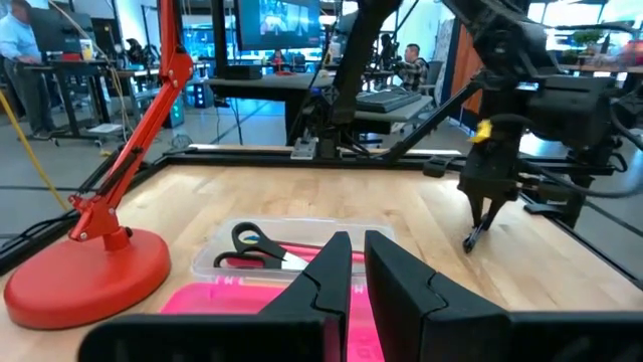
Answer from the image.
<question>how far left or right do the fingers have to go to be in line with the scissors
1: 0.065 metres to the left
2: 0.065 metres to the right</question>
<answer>1</answer>
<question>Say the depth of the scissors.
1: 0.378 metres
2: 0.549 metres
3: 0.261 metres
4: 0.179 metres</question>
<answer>1</answer>
